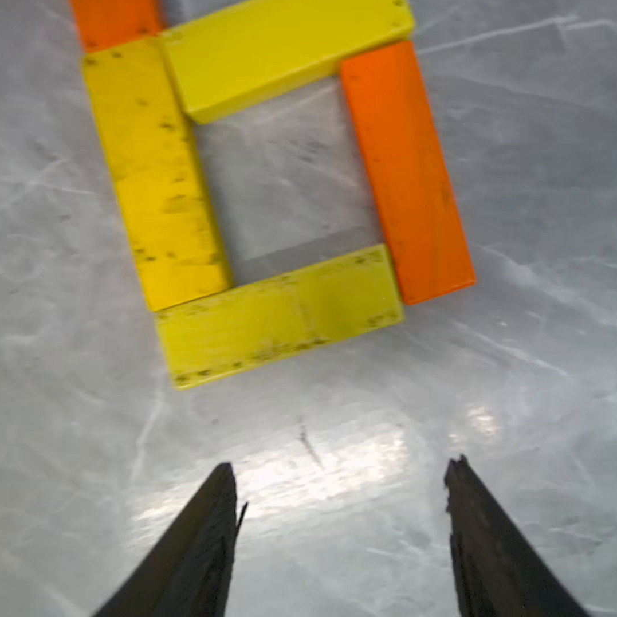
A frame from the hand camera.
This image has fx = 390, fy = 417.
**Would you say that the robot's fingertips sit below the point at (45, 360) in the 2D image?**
Yes

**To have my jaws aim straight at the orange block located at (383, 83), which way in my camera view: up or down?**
Up

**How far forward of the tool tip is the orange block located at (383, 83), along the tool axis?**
Approximately 9.5 cm

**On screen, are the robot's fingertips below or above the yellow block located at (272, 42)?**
Below

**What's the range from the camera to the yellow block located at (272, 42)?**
Approximately 14.2 cm

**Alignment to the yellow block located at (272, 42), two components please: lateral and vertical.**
2.7 cm to the left; 9.3 cm up

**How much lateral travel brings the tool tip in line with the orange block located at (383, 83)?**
1.4 cm to the right

